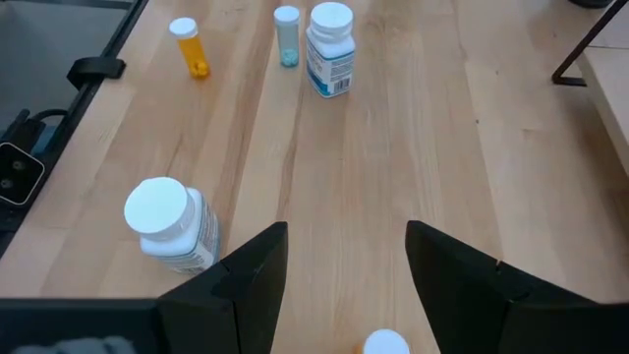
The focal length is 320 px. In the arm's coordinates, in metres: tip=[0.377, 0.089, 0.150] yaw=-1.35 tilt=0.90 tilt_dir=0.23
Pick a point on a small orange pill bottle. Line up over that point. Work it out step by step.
Small orange pill bottle: at (184, 29)
Where the gripper would land: (332, 306)
Gap right in the picture ~ -0.143 m
Gap up in the picture ~ 0.245 m
Picture right, in the arm's axes = (cos(yaw), sin(yaw)) = (cos(-1.35), sin(-1.35)) = (0.219, -0.976)
Picture up, in the arm's axes = (-sin(yaw), cos(yaw)) = (0.976, 0.219)
Move = gap right * picture right + gap up * picture up = -0.143 * (0.219, -0.976) + 0.245 * (0.976, 0.219) = (0.208, 0.193) m
Goal = tip + move = (0.377, 0.089) + (0.208, 0.193) = (0.585, 0.282) m
Distance to move = sqrt(0.208**2 + 0.193**2) = 0.284 m
Lined up before moving (within 0.02 m)? 0.284 >= 0.02, so no
